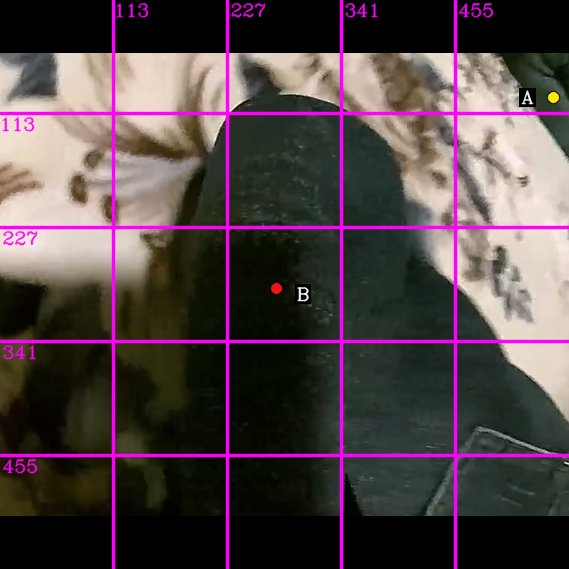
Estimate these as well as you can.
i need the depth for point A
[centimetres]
47.4
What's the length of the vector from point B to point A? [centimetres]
58.1
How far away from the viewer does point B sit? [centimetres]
9.9
